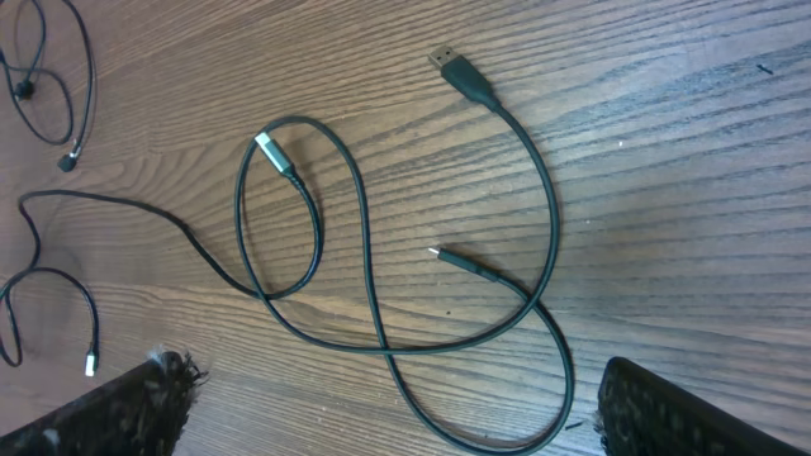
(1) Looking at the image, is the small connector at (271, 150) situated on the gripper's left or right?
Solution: Left
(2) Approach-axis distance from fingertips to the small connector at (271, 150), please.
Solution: Approximately 21.4 centimeters
